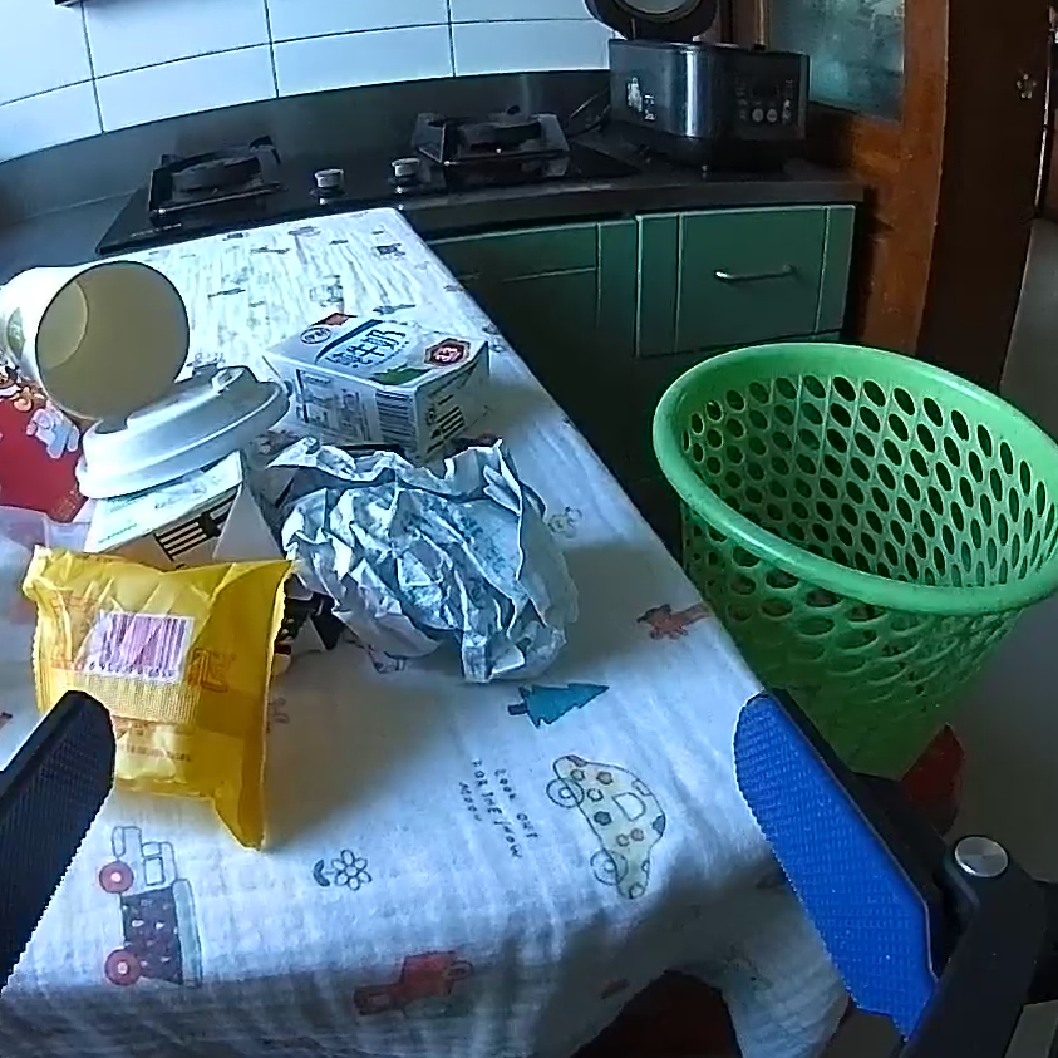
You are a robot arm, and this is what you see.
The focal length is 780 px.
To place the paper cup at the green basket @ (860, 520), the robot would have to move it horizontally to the right in the image.
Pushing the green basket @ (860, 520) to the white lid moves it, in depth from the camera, closer
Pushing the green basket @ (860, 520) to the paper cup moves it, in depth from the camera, closer
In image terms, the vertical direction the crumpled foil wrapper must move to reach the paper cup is up.
